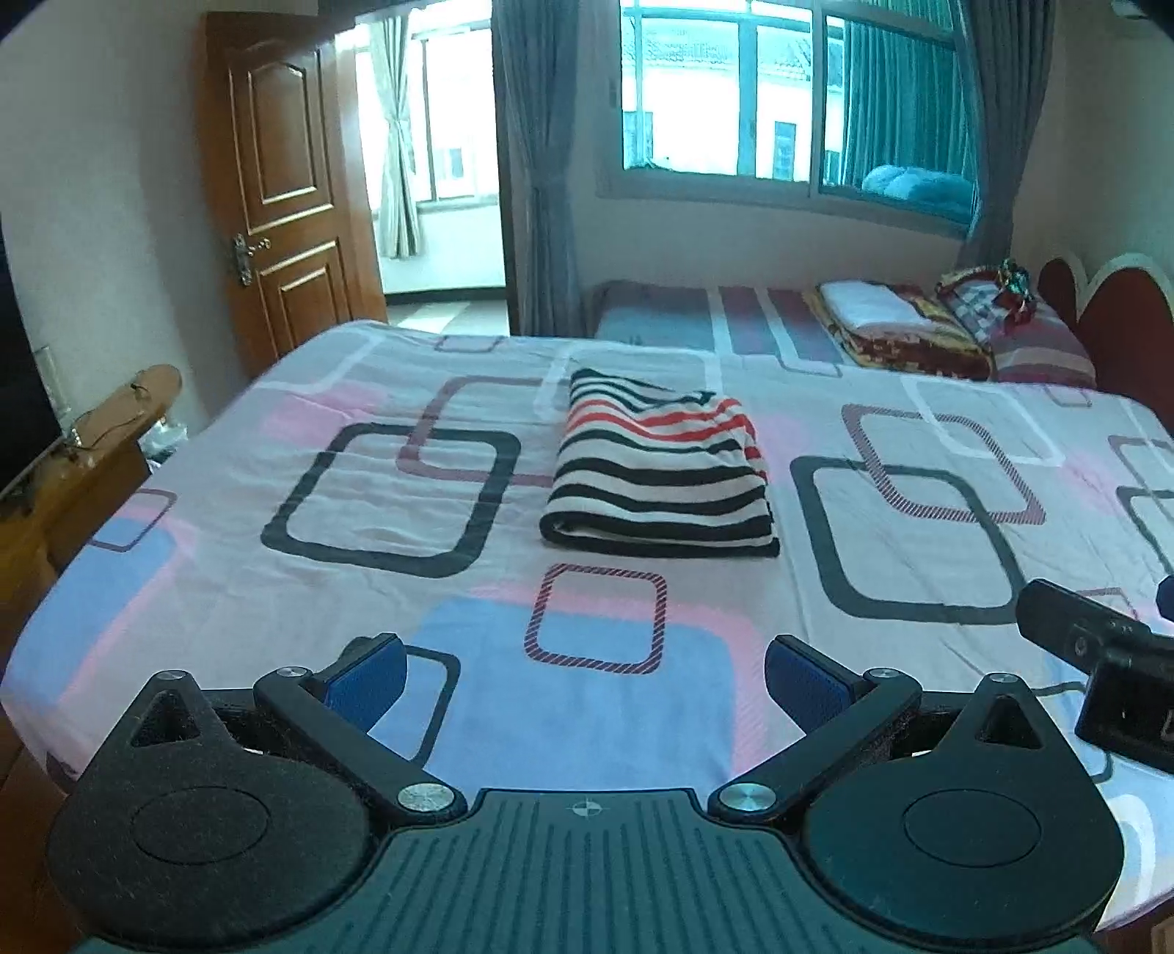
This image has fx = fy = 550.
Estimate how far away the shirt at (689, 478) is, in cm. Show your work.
Actual span ≈ 22.2 cm
Opposite edges: (557, 453), (767, 493)
Span in the image = √((767 − 557)² + (493 − 453)²) = 214 px
Depth = focal length × actual span / span in the image = 550 × 22.2 / 214 = 57.1 cm
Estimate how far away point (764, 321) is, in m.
1.832
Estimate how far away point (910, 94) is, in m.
2.351
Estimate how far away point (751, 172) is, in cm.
201.7
